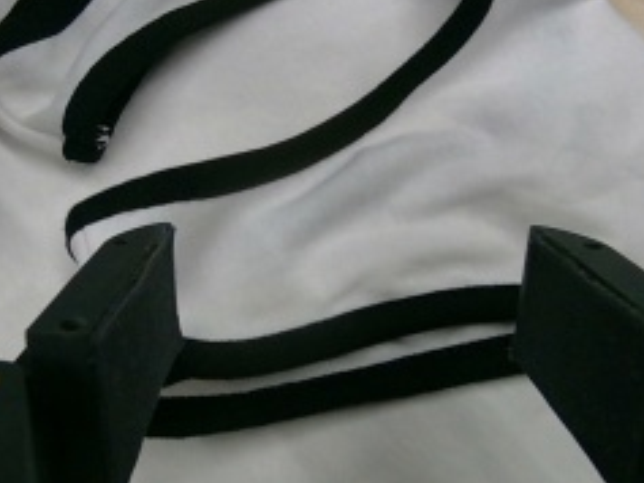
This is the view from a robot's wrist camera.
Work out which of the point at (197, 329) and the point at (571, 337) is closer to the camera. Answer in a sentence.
I'd say the point at (571, 337).

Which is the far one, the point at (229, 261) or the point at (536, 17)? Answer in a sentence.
The point at (536, 17) sits farther back.

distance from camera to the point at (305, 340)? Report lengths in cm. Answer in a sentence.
It's about 13.4cm away.

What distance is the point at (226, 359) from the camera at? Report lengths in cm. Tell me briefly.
Somewhere near 13.0cm.

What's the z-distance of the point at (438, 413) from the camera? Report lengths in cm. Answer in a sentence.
Its depth is about 13.1cm.

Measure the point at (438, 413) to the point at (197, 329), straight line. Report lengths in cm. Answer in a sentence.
It comes to 5.7cm.

